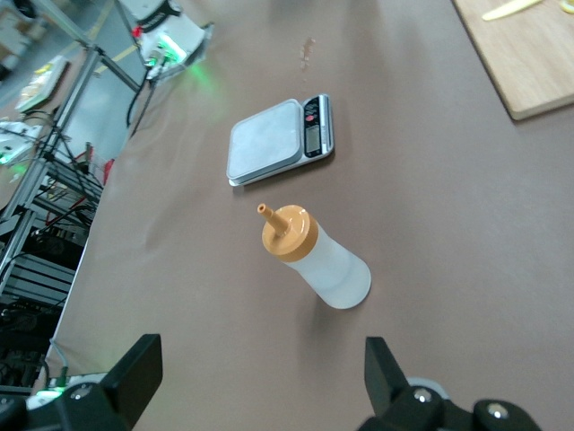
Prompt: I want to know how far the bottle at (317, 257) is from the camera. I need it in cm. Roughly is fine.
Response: 34 cm.

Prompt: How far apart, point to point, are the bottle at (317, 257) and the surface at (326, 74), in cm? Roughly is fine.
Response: 46 cm.

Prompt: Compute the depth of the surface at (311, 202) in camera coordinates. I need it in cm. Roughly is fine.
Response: 54 cm.

